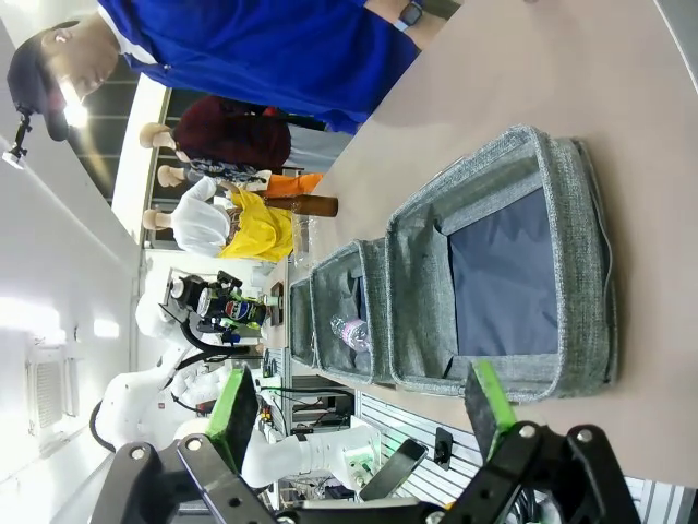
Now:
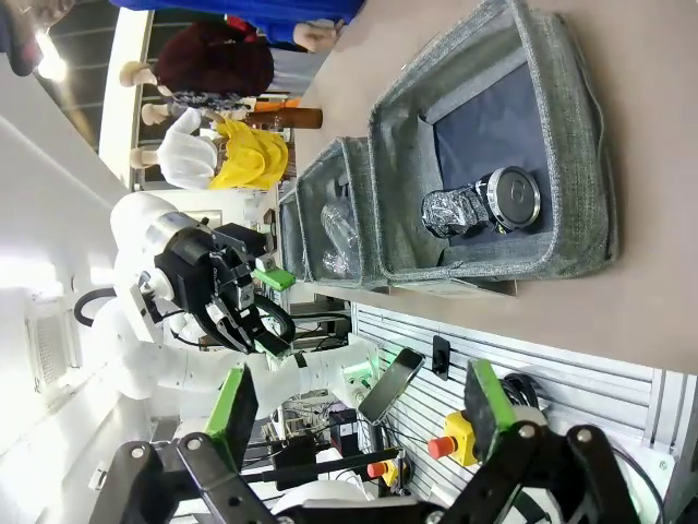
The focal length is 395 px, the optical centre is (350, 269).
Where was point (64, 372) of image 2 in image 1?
[60, 419]
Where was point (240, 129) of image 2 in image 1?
[254, 201]
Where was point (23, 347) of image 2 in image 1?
[21, 389]
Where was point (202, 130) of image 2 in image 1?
[216, 198]
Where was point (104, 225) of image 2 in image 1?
[112, 279]
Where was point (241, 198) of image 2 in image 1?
[249, 265]
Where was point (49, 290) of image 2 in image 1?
[52, 337]
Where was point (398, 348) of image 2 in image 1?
[401, 436]
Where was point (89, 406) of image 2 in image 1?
[82, 455]
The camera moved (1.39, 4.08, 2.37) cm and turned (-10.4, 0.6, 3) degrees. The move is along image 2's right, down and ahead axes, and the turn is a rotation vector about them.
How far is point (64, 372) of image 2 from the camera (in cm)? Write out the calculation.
Same point in image 1: (60, 419)
Lens distortion: too large to triangulate
Depth by eye ≈ 263.0 cm
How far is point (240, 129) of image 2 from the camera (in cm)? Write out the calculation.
Same point in image 1: (254, 201)
Lens distortion: too large to triangulate
Depth by eye ≈ 268.1 cm
